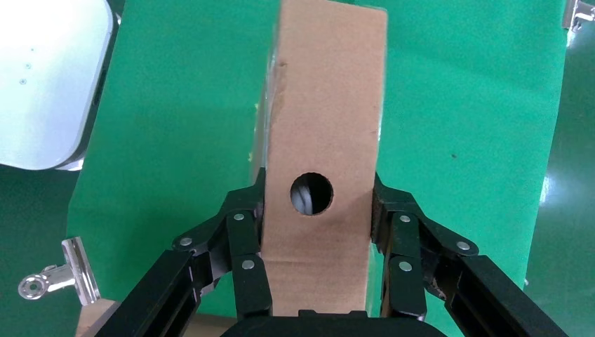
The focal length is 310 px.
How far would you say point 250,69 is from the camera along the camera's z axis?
36.9 cm

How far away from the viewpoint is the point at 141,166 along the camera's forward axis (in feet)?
1.17

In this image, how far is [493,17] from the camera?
0.40 metres

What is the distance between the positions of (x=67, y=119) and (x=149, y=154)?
0.11 metres

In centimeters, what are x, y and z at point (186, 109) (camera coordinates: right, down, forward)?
(-13.4, -7.4, 36.1)

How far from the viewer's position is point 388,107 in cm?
38.4

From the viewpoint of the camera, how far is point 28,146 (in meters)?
0.36

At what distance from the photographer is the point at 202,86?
363 millimetres

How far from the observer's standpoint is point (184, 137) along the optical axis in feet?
1.18

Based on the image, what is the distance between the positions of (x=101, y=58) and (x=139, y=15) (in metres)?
0.07

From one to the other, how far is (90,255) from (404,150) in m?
0.39

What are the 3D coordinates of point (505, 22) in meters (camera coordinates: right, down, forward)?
(0.275, -0.199, 0.404)

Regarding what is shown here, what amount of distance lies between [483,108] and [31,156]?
562mm

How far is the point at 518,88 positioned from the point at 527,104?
24 millimetres

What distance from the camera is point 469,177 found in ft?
1.27

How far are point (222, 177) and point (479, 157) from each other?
32.4cm

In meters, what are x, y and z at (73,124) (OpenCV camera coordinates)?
(-0.272, -0.057, 0.364)

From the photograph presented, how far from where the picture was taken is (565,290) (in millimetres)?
434
